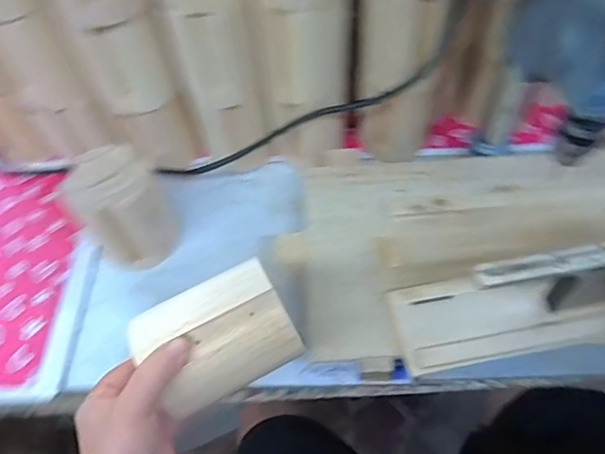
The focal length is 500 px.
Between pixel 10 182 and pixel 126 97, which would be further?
pixel 10 182

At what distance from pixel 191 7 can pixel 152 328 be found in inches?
10.04

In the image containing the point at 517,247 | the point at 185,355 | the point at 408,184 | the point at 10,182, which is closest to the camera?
the point at 185,355

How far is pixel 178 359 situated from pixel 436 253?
0.26m

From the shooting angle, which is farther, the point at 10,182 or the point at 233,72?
the point at 10,182

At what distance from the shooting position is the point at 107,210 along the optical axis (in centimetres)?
43.9

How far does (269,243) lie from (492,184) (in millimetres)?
234

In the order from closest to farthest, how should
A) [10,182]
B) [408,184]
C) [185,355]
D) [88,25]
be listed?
[185,355], [88,25], [408,184], [10,182]

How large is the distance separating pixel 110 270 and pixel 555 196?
449mm

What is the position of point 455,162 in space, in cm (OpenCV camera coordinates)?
(16.5, -6.9, 53.1)

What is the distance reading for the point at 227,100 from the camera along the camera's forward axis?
49.4 cm

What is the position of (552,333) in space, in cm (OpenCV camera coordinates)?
(21.2, 9.0, 41.0)

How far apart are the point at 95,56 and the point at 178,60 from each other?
2.68 inches

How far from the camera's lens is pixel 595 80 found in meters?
0.29

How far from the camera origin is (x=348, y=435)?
1023 mm

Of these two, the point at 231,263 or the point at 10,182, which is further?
the point at 10,182

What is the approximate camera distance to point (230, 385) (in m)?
0.33

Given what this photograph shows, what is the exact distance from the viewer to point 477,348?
404 mm

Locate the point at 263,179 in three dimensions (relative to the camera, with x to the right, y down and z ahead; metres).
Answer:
(-0.041, -0.051, 0.552)

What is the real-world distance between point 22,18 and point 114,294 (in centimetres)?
25.1

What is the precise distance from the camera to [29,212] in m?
0.56

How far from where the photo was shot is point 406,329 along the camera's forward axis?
0.42m

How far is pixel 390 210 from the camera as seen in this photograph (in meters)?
0.49
